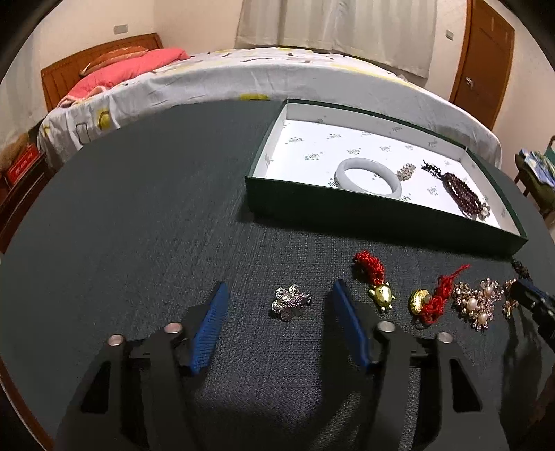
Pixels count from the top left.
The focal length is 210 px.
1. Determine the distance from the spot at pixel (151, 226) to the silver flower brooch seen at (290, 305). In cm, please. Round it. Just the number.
13
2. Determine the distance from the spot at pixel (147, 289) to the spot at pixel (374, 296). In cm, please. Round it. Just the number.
15
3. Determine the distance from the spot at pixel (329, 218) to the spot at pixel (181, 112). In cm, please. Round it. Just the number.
41
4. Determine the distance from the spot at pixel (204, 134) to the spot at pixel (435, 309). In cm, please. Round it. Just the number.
33
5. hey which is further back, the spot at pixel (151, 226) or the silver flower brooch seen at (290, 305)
spot at pixel (151, 226)
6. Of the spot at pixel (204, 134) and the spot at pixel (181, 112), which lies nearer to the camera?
spot at pixel (204, 134)
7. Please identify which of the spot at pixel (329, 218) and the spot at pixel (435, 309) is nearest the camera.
spot at pixel (435, 309)
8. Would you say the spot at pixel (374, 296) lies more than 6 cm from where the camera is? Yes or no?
Yes.
